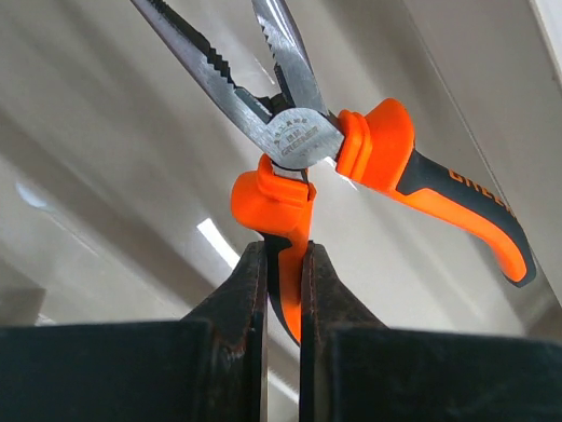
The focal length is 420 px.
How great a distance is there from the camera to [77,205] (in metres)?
0.288

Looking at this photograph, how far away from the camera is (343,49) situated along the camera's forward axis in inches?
10.47

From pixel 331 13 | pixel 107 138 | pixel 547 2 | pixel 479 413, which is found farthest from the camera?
pixel 107 138

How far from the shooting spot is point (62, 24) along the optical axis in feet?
0.835

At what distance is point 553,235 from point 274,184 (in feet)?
0.513

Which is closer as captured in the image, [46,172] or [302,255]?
[302,255]

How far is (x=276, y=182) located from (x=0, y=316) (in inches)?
10.52

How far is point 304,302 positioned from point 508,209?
0.077 metres

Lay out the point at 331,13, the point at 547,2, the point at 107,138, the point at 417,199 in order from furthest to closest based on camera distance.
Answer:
the point at 107,138 > the point at 331,13 > the point at 547,2 > the point at 417,199

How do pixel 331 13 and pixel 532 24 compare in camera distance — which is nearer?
pixel 532 24

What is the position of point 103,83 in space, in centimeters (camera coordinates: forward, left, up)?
(27.2, 11.5, 8.2)

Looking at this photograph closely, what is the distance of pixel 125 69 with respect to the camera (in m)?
0.274

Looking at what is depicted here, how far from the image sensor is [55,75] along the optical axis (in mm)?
261

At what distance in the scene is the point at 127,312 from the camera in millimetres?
324

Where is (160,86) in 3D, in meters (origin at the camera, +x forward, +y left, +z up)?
(0.285, 0.082, 0.084)

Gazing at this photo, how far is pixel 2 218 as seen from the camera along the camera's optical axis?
0.899 feet

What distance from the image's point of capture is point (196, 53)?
95 mm

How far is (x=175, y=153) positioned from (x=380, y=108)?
0.216m

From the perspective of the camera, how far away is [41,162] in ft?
0.893

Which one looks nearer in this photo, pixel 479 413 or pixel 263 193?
pixel 479 413

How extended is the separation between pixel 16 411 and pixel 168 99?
27.9cm

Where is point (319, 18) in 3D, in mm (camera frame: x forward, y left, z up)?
(256, -24, 118)

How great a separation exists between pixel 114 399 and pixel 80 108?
0.279 meters
